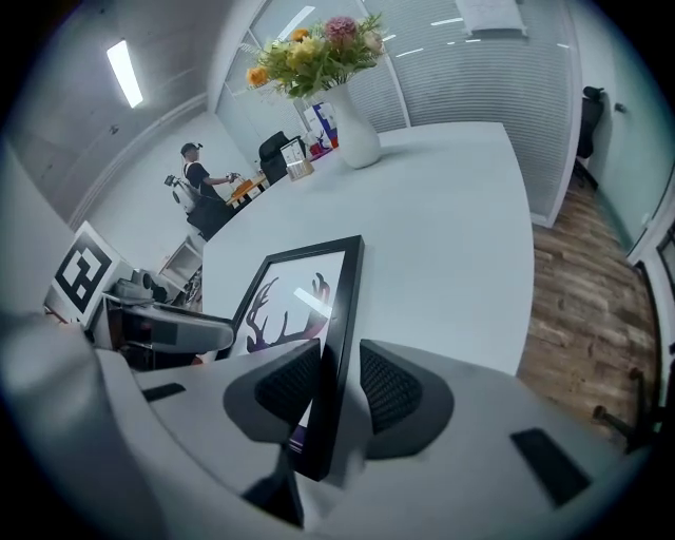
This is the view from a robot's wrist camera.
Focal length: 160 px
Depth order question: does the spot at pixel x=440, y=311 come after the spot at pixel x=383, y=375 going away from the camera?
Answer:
yes
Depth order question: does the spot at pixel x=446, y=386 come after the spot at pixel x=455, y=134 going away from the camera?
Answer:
no
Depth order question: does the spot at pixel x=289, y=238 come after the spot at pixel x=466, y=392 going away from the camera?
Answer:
yes
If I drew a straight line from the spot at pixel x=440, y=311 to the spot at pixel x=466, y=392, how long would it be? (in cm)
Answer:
7.0 centimetres
